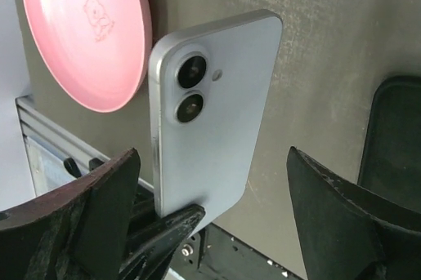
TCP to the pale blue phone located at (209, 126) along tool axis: 0.5 in
